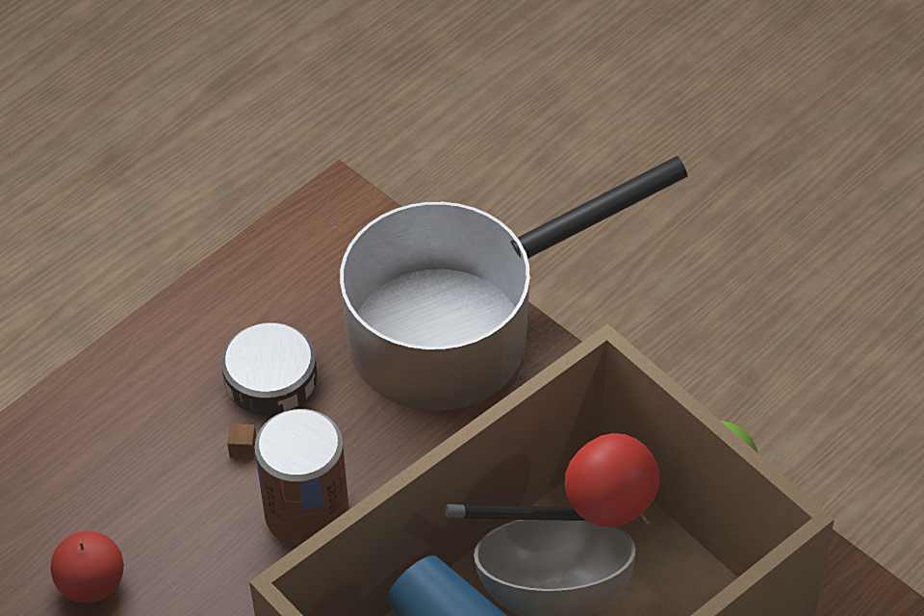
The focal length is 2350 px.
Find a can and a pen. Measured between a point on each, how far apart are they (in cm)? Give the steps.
Can: at (269, 369), depth ≈ 211.4 cm
Pen: at (512, 512), depth ≈ 190.5 cm
Offset in the image plane ≈ 24.2 cm
Depth offset = 211.4 − 190.5 = 20.9 cm
Straight-line distance = √(offset in the image plane² + depth offset²) = √(24.2² + 20.9²) = 32.0 cm
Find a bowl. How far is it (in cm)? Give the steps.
Location: (554, 566)
Edge pixels: (476, 567), (632, 567)
Span in pixels = 632 − 476 = 156 px
Actual span ≈ 13.1 cm
Depth = focal length × actual span / span in pixels = 2350 × 13.1 / 156 = 197.3 cm
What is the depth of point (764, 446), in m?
2.868
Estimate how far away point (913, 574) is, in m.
2.753
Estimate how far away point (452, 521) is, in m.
1.969
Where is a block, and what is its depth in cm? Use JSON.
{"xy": [242, 441], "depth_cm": 208.1}
